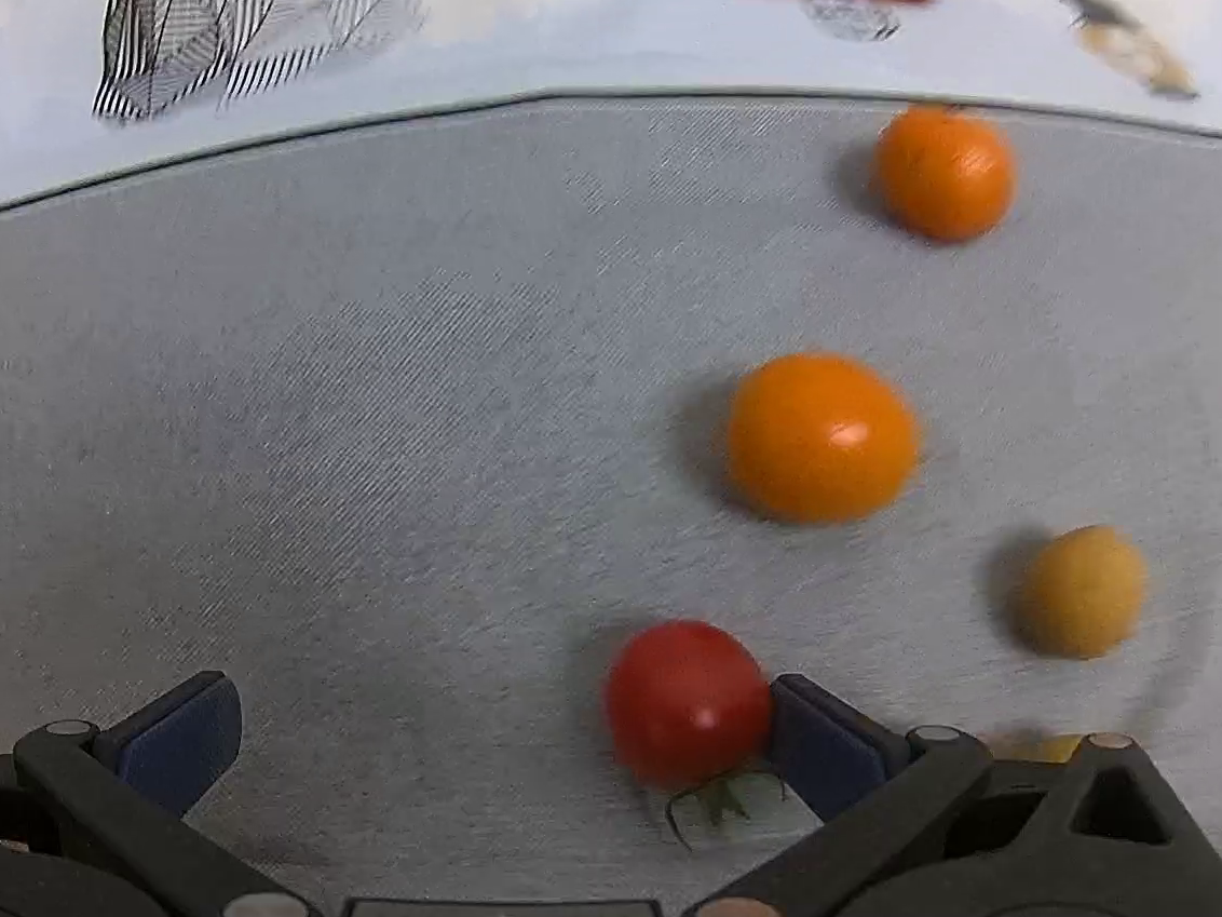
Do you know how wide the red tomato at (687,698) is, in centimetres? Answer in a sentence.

From the image, the width of the red tomato at (687,698) is estimated at 3cm.

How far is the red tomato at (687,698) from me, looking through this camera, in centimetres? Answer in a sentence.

The red tomato at (687,698) has a depth from the camera of 13cm.

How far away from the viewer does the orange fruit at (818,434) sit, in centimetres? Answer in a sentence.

From the viewpoint of this photo, the orange fruit at (818,434) is 15cm away.

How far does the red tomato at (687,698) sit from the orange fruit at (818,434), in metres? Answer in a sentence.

The straight-line distance between the orange fruit at (818,434) and the red tomato at (687,698) is 0.06m.

